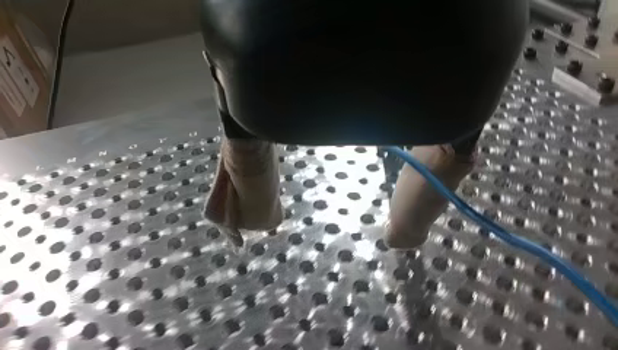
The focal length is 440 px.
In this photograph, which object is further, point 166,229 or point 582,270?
point 166,229

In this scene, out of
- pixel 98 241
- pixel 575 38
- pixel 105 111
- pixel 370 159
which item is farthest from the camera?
pixel 105 111

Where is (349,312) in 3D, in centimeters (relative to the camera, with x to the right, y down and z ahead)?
(1.5, 5.4, 19.3)

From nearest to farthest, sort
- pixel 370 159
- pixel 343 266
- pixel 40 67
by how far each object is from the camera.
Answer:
pixel 343 266
pixel 370 159
pixel 40 67

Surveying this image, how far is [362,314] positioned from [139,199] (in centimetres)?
15.0

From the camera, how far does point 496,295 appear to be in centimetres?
19.3

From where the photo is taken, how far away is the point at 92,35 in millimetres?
2182

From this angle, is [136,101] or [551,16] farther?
[136,101]

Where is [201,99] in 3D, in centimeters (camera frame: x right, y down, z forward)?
(-8.8, -7.0, 34.8)

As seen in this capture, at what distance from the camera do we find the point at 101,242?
0.776 feet

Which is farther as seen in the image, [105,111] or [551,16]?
[105,111]

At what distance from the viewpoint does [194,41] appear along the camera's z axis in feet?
7.30

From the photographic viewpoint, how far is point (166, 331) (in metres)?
0.19

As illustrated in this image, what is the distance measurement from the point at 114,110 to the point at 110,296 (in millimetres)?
1732

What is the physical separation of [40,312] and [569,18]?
56.1 cm

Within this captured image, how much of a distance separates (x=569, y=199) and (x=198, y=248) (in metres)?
0.20

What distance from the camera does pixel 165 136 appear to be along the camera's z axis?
0.31 m

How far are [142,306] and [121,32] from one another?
2342 millimetres

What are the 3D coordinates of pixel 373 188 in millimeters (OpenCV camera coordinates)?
(34, 0, 254)

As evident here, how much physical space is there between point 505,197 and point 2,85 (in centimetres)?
174.2

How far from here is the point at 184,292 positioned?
0.21m

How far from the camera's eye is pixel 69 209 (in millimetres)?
259

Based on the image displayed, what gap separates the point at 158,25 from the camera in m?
2.24
